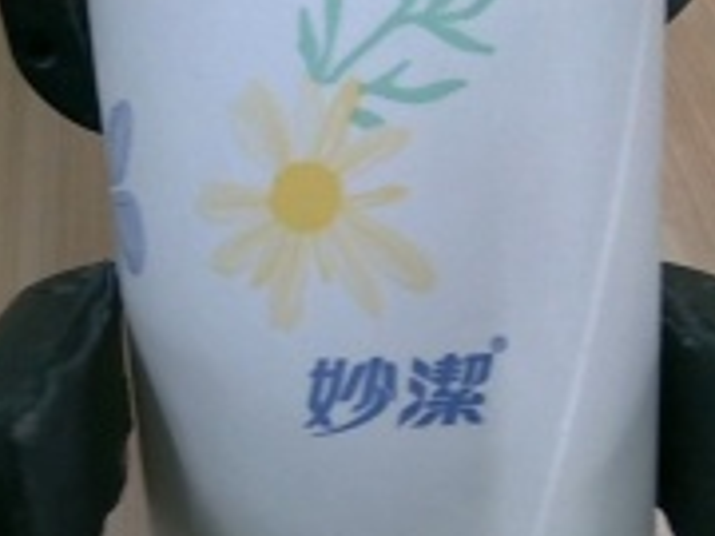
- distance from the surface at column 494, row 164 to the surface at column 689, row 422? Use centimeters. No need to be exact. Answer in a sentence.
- The 3D distance between the surface at column 494, row 164 and the surface at column 689, row 422 comes to 3 cm.
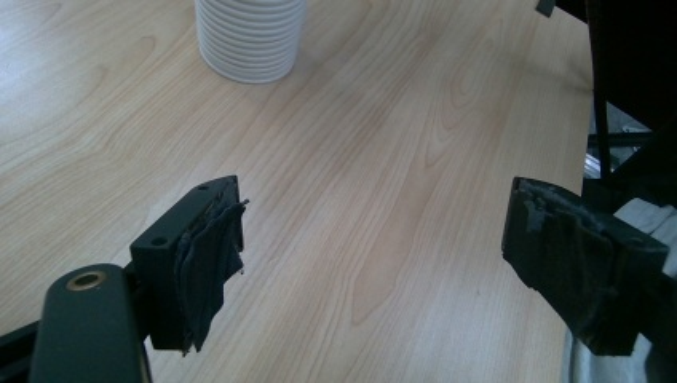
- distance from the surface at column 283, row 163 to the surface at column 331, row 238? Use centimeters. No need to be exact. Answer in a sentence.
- The 3D distance between the surface at column 283, row 163 and the surface at column 331, row 238 comes to 6 cm.
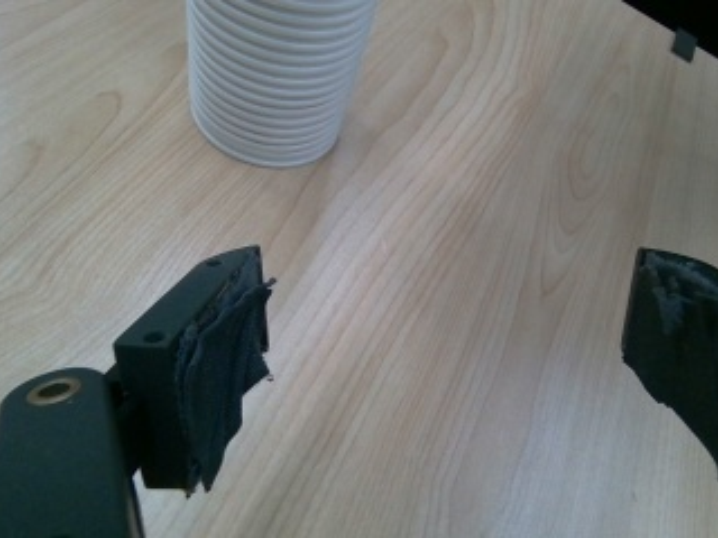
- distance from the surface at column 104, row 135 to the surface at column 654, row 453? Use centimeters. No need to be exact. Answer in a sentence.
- The 3D distance between the surface at column 104, row 135 and the surface at column 654, row 453 comes to 28 cm.
